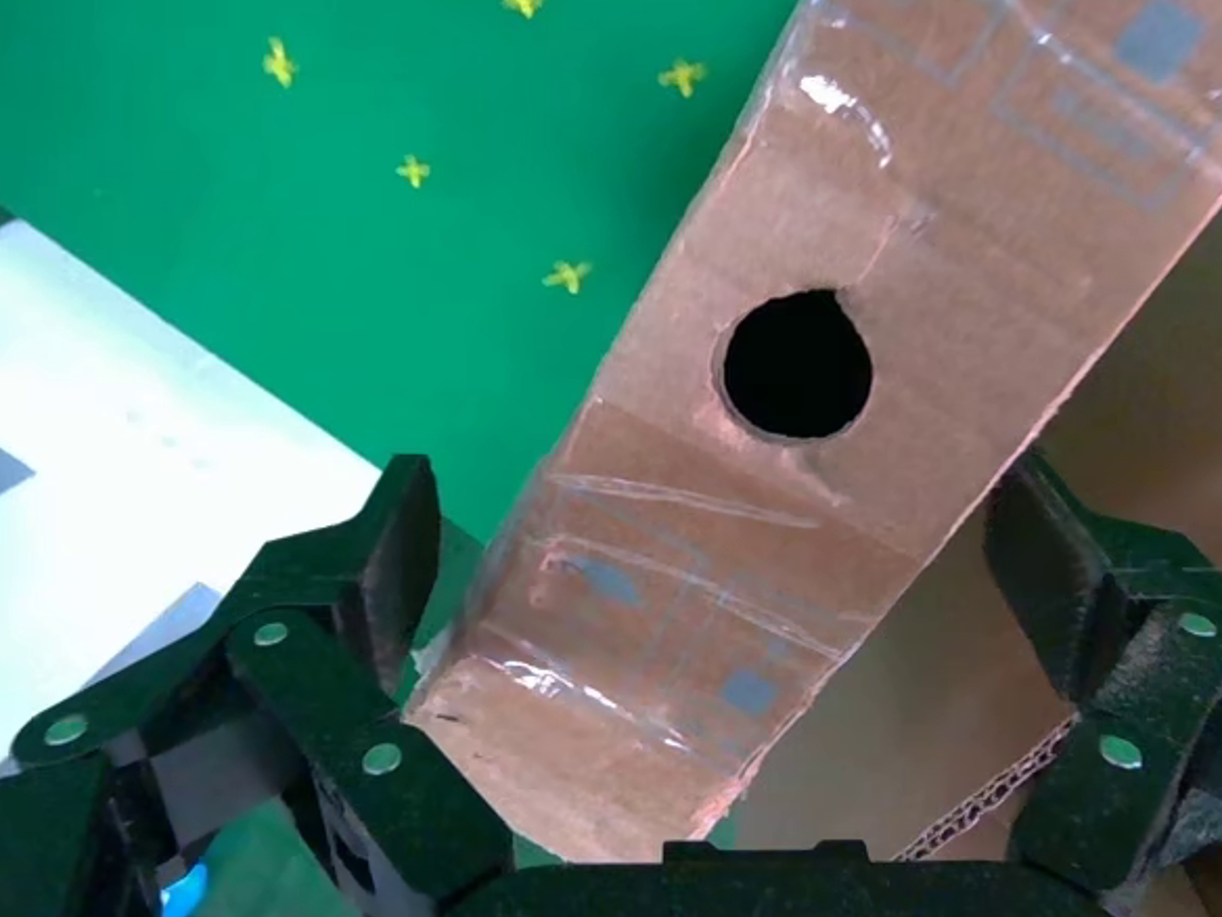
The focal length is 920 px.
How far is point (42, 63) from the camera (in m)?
0.36
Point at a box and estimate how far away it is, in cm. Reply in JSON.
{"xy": [1041, 74], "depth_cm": 9.8}
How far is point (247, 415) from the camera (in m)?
0.84
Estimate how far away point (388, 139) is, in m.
0.36
